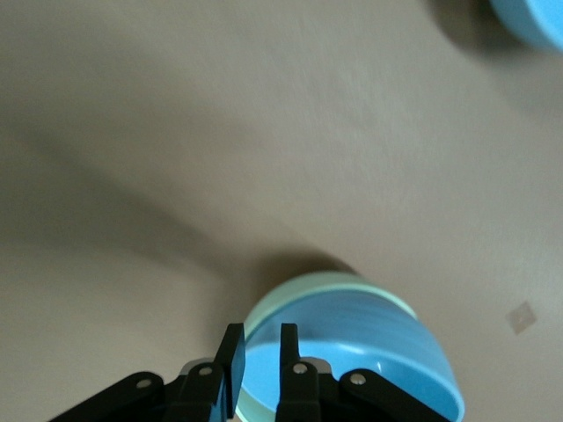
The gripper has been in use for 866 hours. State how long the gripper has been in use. 866 hours
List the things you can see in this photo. There are blue and pale green bowls together, another blue object at the top right corner, a small square mark on a pale surface, and a gripper.
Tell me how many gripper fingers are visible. Two gripper fingers are visible.
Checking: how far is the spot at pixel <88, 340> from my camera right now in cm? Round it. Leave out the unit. 25
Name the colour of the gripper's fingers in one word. Black
